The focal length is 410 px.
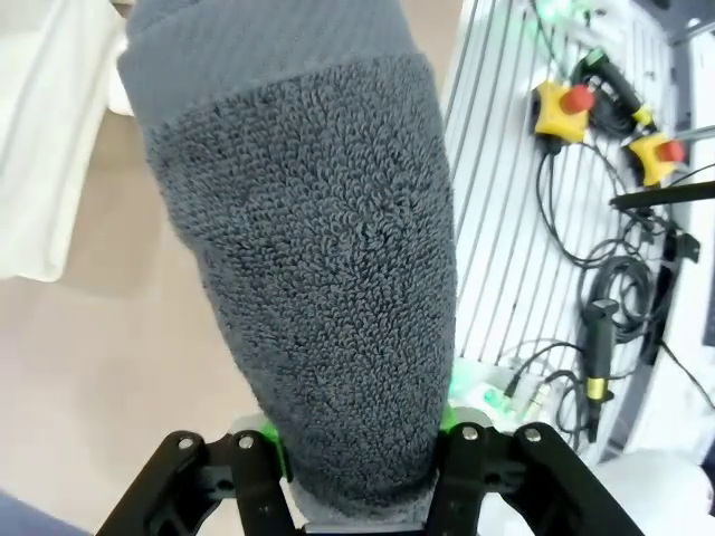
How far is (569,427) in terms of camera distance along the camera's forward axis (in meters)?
0.590

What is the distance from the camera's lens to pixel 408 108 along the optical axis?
0.080m

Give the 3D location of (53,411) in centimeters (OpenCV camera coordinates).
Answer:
(-32.7, 14.8, 33.0)

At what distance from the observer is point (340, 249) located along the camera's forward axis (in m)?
0.085

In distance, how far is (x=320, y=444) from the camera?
105 millimetres

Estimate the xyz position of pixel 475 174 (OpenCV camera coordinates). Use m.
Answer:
(0.168, -0.142, 0.550)

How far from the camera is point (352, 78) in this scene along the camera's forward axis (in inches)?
2.89

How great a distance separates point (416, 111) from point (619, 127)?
0.697 meters

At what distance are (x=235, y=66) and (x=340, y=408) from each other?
0.083 m

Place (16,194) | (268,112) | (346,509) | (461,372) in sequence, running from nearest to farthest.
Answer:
(268,112), (346,509), (16,194), (461,372)

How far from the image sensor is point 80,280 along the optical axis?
1.090ft

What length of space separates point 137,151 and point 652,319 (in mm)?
831

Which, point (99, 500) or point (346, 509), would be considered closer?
point (346, 509)

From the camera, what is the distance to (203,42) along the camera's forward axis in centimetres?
6.8

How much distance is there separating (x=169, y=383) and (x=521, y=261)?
0.493 metres

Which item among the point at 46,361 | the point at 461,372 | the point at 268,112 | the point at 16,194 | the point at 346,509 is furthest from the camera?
the point at 461,372

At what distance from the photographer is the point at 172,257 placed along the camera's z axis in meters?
0.348

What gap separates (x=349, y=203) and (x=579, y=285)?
0.625 metres

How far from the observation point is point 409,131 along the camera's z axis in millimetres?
81

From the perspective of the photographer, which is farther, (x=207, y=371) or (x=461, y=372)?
(x=461, y=372)

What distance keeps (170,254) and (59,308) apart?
138 millimetres

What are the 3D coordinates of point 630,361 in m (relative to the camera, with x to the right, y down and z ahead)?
(0.499, 0.159, 0.611)
